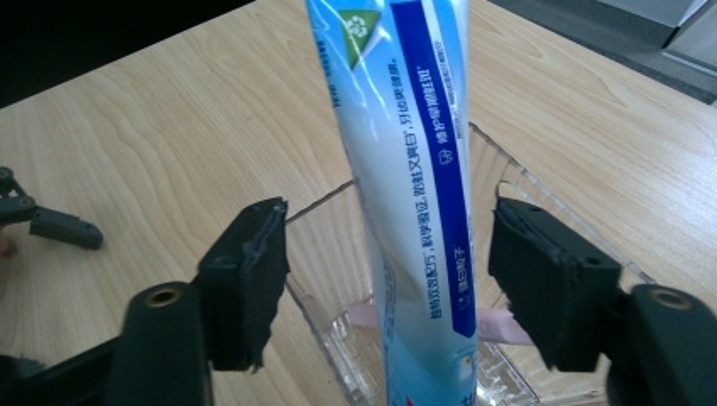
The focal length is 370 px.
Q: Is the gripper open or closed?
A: The gripper is open, with its fingers apart.
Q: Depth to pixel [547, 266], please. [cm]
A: 7.6 cm
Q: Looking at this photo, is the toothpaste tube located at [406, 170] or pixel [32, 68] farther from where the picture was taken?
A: Pixel [32, 68]
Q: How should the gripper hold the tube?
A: Gently, without squeezing hard.
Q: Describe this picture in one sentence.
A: A blue and white tube with Chinese writing is between two black gripper fingers, above a clear plastic container on a light wood table.
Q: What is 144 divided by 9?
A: 144 divided by 9 is 16.
